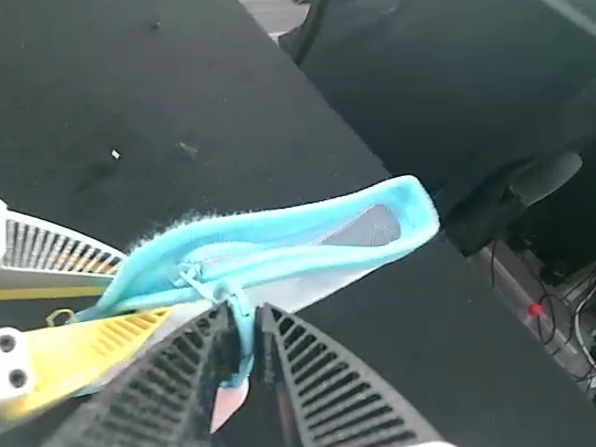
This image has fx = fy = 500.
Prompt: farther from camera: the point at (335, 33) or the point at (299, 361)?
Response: The point at (335, 33)

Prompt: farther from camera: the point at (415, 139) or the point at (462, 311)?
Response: The point at (415, 139)

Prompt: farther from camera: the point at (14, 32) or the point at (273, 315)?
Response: The point at (14, 32)

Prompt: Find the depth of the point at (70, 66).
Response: About 45.0 cm

